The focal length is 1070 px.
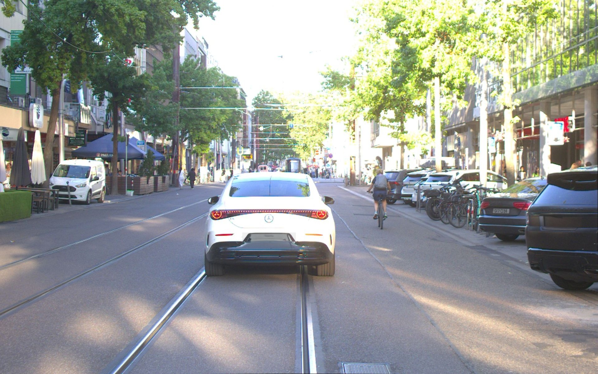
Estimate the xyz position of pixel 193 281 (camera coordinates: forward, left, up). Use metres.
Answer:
(14.53, 1.41, -1.33)

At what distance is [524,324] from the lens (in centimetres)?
1107

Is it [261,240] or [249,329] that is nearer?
[249,329]

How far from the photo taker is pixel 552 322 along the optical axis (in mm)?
11326

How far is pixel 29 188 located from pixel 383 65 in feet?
70.4

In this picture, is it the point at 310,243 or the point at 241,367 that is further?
the point at 310,243

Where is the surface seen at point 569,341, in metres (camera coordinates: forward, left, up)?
(10.18, -2.60, -1.50)

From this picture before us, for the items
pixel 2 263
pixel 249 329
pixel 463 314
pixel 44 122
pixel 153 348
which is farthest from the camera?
pixel 44 122

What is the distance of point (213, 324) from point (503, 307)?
3796mm

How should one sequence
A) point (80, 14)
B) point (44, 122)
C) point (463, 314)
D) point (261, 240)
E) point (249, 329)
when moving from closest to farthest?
point (249, 329), point (463, 314), point (261, 240), point (80, 14), point (44, 122)

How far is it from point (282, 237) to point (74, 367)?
5.78 metres

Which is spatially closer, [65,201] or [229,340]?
[229,340]

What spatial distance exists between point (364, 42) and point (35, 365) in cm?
5044

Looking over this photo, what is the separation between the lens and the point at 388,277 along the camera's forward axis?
50.2ft

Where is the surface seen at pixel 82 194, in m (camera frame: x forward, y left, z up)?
(43.58, 8.78, -0.46)

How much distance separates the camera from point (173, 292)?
1325 cm

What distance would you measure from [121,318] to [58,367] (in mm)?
2630

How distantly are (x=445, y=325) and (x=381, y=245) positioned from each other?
35.5 feet

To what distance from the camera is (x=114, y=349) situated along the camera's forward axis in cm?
911

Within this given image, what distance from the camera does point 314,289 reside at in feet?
44.7

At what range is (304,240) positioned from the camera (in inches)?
544

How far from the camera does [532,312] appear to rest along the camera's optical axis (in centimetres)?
1213

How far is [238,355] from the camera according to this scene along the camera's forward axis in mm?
8836
